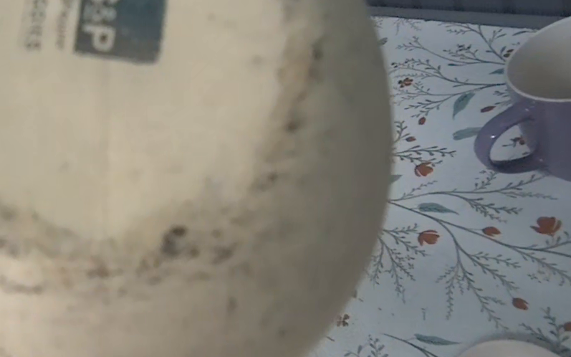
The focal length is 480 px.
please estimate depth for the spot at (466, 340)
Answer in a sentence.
It's about 408mm away.
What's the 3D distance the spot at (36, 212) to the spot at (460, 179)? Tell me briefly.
About 486mm.
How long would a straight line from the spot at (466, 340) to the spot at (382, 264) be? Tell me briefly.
roughly 85mm
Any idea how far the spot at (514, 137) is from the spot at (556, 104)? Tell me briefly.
Approximately 111mm.
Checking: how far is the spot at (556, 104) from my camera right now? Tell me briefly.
About 402mm.
